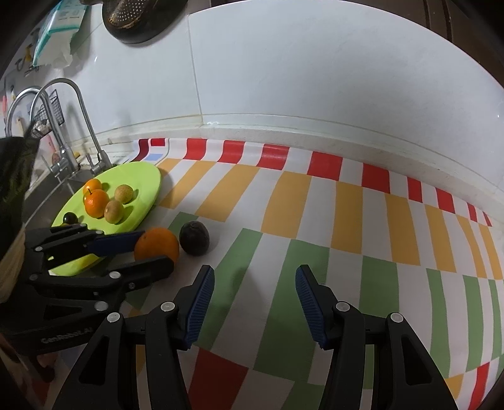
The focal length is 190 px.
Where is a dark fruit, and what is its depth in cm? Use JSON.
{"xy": [193, 238], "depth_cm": 15.6}
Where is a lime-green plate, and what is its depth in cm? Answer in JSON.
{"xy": [142, 177], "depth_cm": 24.9}
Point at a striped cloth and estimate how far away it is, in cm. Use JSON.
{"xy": [392, 242], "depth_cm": 16.1}
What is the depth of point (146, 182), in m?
0.236
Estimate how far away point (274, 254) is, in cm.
16.5
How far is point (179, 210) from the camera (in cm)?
21.2
